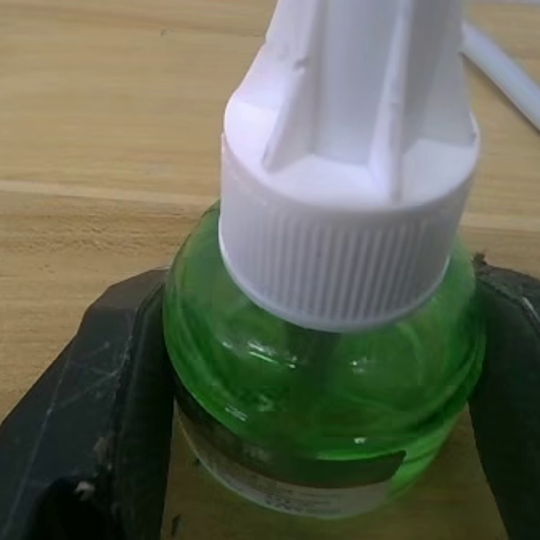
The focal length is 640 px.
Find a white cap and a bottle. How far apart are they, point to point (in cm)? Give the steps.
White cap: at (351, 139), depth ≈ 5.8 cm
Bottle: at (325, 328), depth ≈ 6.6 cm
Offset across the image ≈ 1.9 cm
Depth offset = 6.6 - 5.8 = 0.8 cm
Straight-line distance = √(offset across the image² + depth offset²) = √(1.9² + 0.8²) = 2.1 cm
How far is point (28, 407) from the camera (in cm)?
6.3
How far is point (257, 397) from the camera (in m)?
0.072
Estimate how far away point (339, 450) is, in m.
0.073
